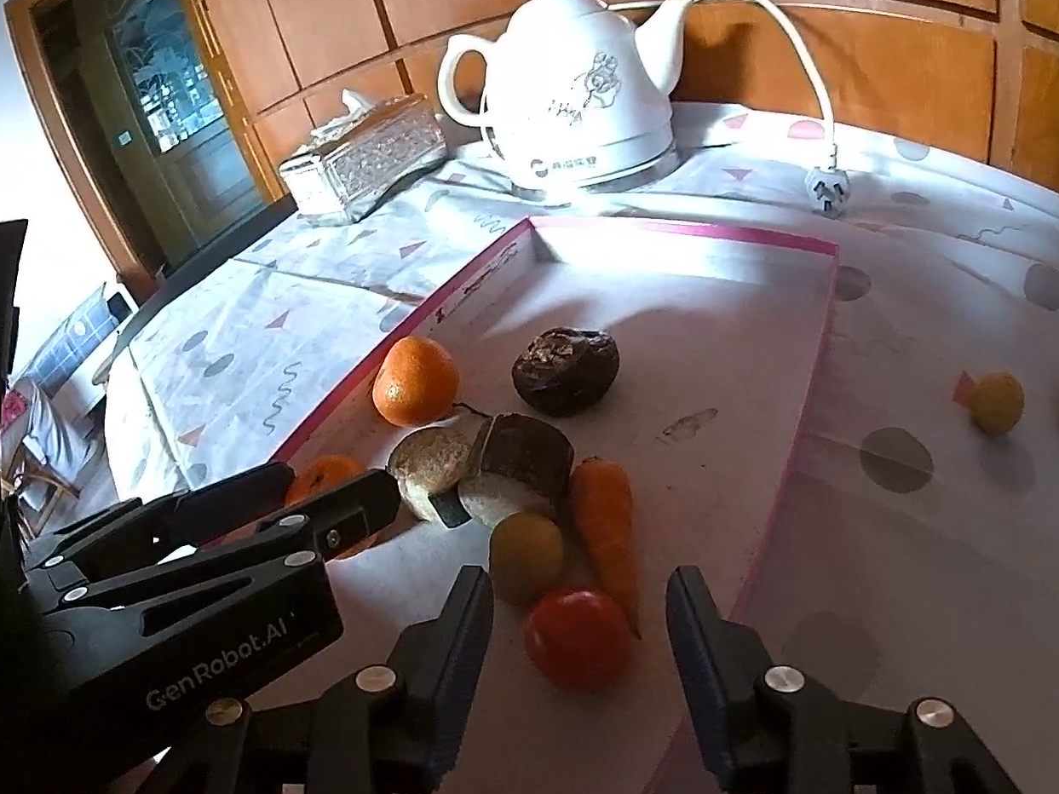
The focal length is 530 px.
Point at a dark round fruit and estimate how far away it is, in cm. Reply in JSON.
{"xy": [568, 369], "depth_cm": 20.3}
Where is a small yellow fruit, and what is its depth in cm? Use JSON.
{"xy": [526, 542], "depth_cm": 15.6}
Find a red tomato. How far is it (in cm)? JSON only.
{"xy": [578, 638], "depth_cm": 13.0}
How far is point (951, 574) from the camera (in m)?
0.14
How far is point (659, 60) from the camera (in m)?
0.32
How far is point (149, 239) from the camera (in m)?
2.77
